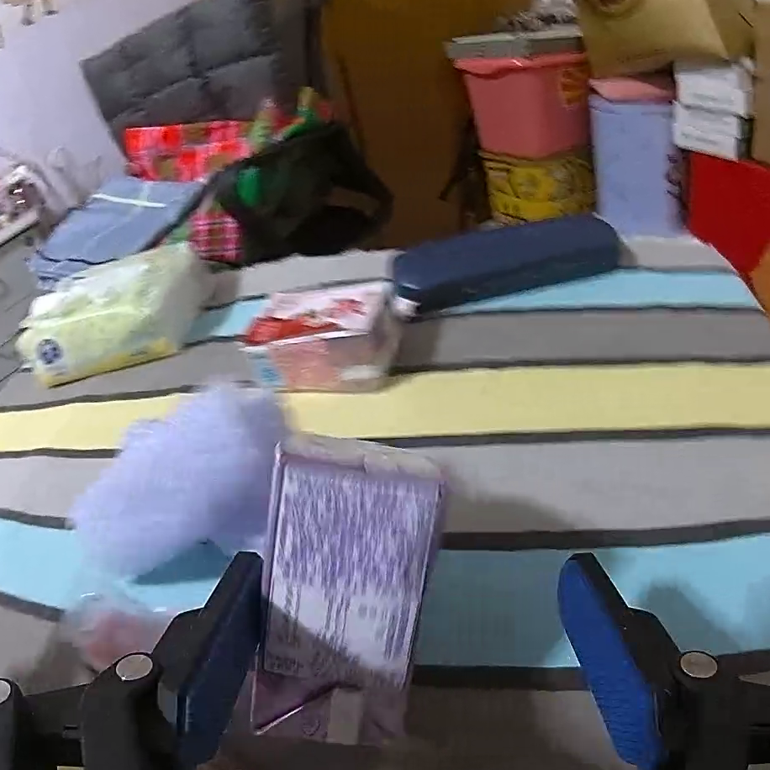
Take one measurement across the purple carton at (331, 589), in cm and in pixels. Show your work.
Real size: about 3.4 cm
Endpoints: (264, 582), (421, 600)
Size in pixels = sqrt((421 - 264)^2 + (600 - 582)^2) = 158 px
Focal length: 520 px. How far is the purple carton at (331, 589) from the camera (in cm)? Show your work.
Depth = focal length * real size / size in pixels = 520 * 3.4 / 158 = 11.2 cm
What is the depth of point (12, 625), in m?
0.17
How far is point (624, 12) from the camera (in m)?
0.52
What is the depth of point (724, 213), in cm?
65.2
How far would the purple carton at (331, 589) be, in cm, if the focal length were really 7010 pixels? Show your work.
Depth = focal length * real size / size in pixels = 7010 * 3.4 / 158 = 150.8 cm
